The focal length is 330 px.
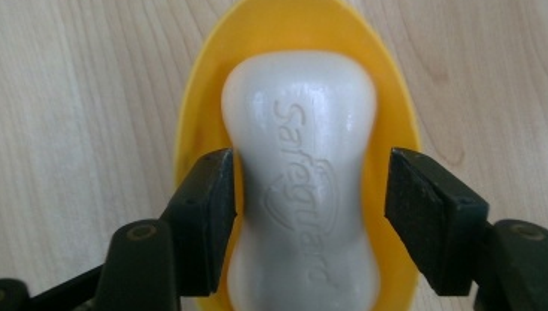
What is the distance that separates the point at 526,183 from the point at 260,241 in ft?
0.478

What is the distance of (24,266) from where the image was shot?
0.150 metres

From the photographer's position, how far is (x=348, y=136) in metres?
0.082

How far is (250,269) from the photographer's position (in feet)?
0.280

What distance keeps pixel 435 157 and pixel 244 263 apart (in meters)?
0.112

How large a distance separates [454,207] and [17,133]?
176 mm

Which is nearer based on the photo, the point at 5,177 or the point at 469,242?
the point at 469,242

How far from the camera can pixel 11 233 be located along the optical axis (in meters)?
0.150

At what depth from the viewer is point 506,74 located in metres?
0.154

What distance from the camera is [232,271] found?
90 millimetres

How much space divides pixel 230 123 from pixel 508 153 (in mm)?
144

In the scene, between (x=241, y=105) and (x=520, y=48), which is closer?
(x=241, y=105)

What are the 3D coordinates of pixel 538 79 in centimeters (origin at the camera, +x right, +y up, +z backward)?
(13.1, 3.7, -15.4)

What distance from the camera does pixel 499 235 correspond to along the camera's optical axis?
6.2 cm

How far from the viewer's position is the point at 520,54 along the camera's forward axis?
15.4 cm

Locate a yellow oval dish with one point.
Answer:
(299,15)

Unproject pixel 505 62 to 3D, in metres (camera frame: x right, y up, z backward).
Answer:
(0.114, 0.046, -0.154)
